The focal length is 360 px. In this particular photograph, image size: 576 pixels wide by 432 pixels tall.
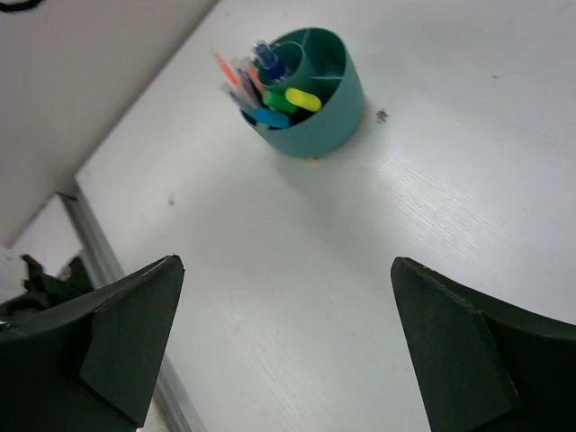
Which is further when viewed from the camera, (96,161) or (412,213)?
(96,161)

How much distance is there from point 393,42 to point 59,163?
2.236 ft

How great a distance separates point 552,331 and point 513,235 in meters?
0.33

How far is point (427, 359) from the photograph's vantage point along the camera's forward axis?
0.362ft

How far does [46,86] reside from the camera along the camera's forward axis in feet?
2.11

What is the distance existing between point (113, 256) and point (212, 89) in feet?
1.13

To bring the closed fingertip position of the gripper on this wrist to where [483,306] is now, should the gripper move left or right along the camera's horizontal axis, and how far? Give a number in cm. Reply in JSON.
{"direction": "right", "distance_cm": 5.0}

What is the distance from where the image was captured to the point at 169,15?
70.7 centimetres

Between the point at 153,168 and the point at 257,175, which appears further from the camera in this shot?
the point at 153,168

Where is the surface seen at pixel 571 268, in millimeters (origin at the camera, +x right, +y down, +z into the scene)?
(259, 49, 316)

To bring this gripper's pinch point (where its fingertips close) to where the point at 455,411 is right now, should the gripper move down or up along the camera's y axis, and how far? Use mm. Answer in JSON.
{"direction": "down", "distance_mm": 31}

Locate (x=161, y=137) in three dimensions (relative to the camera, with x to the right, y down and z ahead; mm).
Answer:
(-231, -145, 663)

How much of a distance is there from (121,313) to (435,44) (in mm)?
500

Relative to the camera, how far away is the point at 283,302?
436 millimetres

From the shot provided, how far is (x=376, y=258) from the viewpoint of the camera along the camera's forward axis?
40.1 centimetres

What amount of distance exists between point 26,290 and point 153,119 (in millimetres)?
376

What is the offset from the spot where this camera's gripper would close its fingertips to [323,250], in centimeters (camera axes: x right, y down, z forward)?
(4.7, 2.3, 28.6)

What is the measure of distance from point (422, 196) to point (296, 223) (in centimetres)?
15.8

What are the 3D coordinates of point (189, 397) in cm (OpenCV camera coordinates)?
(-12.3, 23.5, 45.3)

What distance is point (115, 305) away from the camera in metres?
0.09

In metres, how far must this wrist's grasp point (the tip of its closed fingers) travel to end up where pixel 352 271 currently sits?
0.28

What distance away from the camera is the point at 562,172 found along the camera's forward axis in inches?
13.56

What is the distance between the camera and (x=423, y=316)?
114mm

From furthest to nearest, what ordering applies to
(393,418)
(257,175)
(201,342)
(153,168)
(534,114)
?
(153,168), (257,175), (201,342), (534,114), (393,418)

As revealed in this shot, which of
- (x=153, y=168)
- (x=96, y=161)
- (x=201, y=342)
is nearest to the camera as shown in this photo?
(x=201, y=342)

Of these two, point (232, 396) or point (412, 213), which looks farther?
point (232, 396)

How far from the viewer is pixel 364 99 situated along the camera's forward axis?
480 mm
